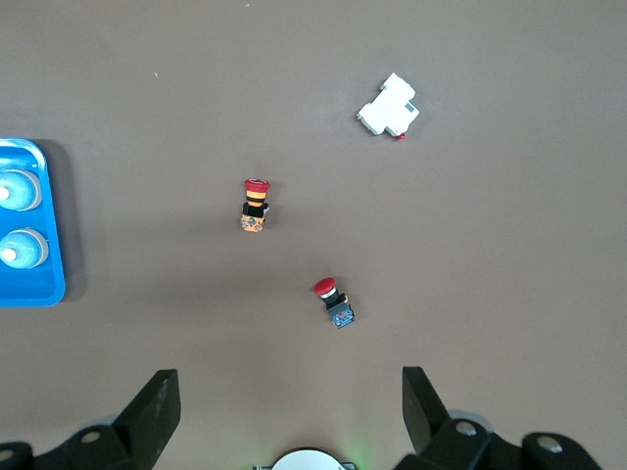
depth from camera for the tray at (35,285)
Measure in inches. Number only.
24.4
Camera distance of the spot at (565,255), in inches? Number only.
24.4
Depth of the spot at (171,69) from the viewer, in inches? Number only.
22.0
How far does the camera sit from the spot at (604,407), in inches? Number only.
26.9
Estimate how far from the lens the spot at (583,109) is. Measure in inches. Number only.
22.5
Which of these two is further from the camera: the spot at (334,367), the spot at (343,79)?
spot at (334,367)
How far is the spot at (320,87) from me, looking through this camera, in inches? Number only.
22.2
